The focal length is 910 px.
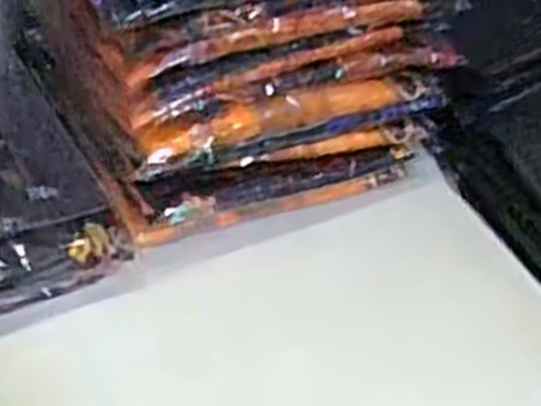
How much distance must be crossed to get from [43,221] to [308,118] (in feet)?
0.613

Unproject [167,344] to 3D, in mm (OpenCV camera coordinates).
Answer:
(-72, 98, 637)

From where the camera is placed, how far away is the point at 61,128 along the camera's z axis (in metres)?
0.624

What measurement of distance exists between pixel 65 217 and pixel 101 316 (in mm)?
82

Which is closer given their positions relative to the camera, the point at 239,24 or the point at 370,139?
the point at 239,24

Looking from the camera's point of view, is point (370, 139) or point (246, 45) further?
point (370, 139)

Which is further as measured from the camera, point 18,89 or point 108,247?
point 18,89

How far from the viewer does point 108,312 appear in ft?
2.061

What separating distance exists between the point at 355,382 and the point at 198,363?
0.351 ft

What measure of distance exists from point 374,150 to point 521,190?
0.104 m

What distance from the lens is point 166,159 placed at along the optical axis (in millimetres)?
570

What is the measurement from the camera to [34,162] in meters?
0.599

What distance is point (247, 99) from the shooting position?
0.581 meters

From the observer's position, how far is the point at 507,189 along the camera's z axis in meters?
0.660

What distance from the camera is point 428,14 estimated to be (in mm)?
619

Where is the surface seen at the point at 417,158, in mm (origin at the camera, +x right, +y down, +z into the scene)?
(110, -34, 701)

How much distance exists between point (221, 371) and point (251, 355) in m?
0.024

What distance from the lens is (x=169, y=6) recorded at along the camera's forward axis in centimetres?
50.5

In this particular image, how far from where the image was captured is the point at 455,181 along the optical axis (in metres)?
0.695

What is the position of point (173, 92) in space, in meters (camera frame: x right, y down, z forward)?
(-0.059, -0.068, 0.552)
